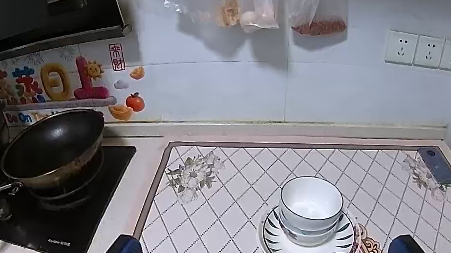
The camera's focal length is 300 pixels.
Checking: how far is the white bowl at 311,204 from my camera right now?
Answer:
58.2 centimetres.
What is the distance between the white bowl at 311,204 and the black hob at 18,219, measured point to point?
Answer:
Looks like 76.6 centimetres.
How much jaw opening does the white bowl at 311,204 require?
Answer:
Just about 11.9 centimetres.
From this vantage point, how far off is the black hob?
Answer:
Looks like 59.9 centimetres.
